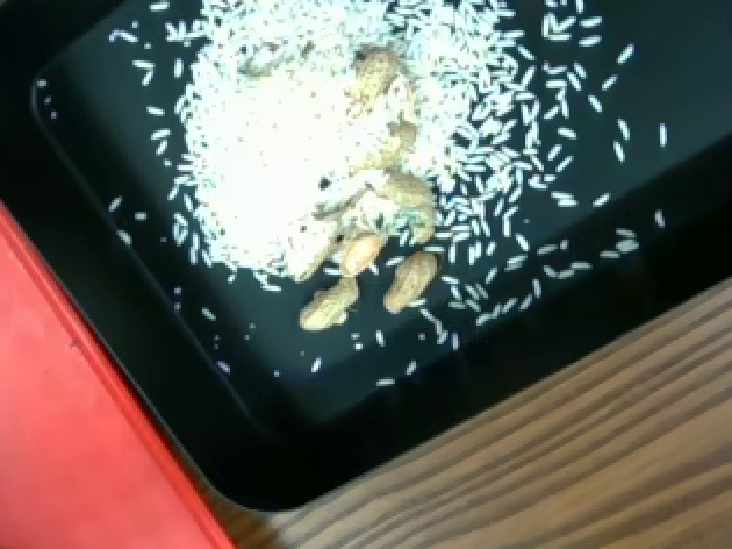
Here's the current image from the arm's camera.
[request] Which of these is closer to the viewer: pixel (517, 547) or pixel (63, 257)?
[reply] pixel (63, 257)
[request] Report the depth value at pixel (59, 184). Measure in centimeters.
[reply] 26.7
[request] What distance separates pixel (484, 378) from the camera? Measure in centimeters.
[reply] 27.1
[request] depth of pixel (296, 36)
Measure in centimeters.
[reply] 25.5
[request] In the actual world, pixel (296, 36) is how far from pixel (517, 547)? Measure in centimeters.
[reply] 21.4
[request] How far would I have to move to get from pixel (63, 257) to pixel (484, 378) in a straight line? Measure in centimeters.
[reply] 15.2
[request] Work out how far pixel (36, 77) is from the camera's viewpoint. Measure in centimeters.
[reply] 26.3
